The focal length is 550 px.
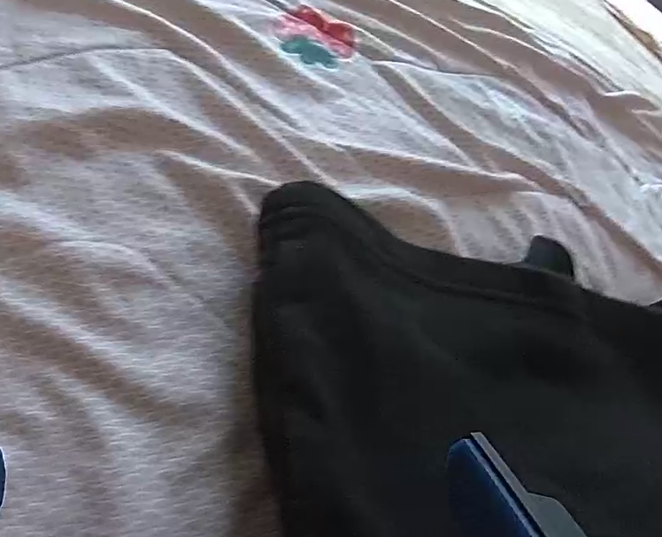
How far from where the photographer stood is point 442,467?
0.161m

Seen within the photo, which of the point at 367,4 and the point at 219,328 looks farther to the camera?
the point at 367,4

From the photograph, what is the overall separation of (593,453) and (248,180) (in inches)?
7.10

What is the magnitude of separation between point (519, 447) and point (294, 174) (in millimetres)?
143

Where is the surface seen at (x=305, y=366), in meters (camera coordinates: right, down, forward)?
(-0.007, 0.029, 0.158)

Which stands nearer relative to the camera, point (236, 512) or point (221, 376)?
point (236, 512)

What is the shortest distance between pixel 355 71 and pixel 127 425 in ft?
0.814

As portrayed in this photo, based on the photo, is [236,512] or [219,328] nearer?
[236,512]

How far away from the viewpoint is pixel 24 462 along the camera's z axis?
0.127m

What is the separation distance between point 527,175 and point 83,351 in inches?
10.84

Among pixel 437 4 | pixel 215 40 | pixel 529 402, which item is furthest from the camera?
pixel 437 4

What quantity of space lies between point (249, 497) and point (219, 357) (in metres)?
0.047

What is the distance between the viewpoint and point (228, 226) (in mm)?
202

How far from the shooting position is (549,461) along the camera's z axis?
7.26 inches

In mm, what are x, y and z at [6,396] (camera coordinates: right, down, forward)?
(-93, 37, 135)

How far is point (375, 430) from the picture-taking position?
158mm

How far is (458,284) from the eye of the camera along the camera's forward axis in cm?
21.2

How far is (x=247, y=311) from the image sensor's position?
0.186 m

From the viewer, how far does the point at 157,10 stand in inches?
10.70

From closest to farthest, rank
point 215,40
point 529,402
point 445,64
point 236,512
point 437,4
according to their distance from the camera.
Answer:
point 236,512, point 529,402, point 215,40, point 445,64, point 437,4

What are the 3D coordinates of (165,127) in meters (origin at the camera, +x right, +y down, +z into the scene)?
(-0.068, -0.060, 0.216)

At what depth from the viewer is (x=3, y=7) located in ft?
0.770
